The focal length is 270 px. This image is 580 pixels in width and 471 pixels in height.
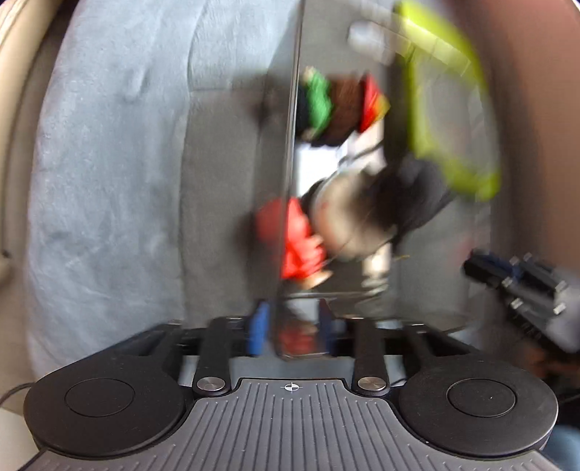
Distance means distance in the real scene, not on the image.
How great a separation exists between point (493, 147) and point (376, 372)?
616 mm

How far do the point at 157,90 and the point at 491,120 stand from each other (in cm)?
64.1

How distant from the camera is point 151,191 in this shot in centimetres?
25.9

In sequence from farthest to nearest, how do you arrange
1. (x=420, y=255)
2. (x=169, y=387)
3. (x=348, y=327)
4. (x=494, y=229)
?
(x=494, y=229) → (x=420, y=255) → (x=348, y=327) → (x=169, y=387)

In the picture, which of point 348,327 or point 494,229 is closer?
point 348,327

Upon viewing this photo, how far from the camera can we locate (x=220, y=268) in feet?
0.932

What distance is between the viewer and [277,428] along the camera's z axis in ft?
0.153

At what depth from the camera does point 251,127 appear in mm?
298

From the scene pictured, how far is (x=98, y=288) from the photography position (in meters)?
0.236

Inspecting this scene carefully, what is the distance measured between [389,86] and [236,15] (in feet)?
0.849

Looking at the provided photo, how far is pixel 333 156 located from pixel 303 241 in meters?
0.119

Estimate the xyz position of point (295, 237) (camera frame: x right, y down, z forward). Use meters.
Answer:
(0.005, 0.002, 0.275)

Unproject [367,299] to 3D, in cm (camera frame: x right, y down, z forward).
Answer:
(10.2, 8.4, 34.1)

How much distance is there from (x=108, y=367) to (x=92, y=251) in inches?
9.36

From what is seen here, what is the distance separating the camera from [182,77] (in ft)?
0.878

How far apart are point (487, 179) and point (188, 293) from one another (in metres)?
0.510

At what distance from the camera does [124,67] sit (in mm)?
239

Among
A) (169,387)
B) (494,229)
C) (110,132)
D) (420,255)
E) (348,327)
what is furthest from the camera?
(494,229)

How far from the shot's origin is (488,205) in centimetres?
43.2

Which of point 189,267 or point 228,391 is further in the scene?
point 189,267

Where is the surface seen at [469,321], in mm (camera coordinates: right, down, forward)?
(333, 159, 408)

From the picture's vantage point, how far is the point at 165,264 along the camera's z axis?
0.264 meters

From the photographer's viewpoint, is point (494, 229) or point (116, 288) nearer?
point (116, 288)
